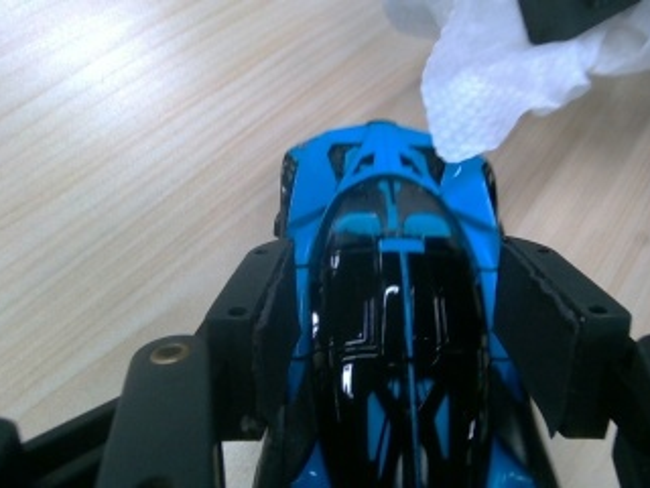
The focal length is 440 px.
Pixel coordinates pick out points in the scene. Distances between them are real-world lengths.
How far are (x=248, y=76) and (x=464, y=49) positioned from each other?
0.10 meters

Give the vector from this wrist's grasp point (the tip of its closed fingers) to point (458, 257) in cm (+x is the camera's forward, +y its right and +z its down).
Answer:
(0.1, 1.7, -0.4)

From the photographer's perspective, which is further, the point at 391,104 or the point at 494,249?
the point at 391,104

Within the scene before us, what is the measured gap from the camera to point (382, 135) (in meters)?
0.15

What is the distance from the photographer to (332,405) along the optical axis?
0.315ft

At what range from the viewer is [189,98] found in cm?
18.3

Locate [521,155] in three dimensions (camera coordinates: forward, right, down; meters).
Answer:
(0.170, 0.078, -0.035)

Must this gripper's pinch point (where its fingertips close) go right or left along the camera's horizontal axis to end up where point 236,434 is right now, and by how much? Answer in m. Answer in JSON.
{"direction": "left", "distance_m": 0.032}

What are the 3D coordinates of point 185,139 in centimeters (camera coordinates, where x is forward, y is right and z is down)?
(17.2, -5.3, -4.0)

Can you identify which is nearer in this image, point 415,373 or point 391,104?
point 415,373

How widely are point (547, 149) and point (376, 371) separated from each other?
12.8 cm

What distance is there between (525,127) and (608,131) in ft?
0.12

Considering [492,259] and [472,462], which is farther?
[492,259]

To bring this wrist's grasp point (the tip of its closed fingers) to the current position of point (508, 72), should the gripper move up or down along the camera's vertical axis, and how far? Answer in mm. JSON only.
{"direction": "up", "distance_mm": 61}

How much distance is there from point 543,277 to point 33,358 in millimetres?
136

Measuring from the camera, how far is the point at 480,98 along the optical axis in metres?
0.13

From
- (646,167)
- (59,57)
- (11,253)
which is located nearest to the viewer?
(11,253)

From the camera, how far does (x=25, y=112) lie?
0.582 feet

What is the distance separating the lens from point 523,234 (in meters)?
0.15

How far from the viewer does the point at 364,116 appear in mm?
179

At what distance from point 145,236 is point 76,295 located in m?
0.03

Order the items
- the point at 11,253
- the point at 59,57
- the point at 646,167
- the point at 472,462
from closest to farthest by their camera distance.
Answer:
the point at 472,462 < the point at 11,253 < the point at 646,167 < the point at 59,57

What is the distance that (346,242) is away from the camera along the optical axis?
0.382 feet

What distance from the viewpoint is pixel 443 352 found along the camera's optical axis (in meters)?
0.10

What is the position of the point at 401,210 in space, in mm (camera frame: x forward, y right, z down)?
(127, 22, -10)

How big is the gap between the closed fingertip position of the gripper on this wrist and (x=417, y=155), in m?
0.05

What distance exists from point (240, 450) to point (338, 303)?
1.90 inches
